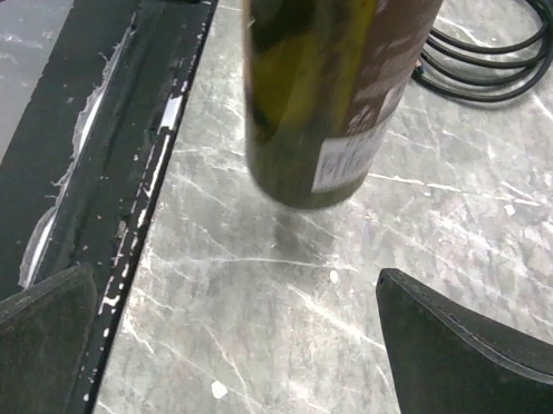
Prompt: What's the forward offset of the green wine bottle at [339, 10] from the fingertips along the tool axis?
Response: Approximately 3.0 inches.

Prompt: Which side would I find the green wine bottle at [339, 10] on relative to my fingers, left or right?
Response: Right.

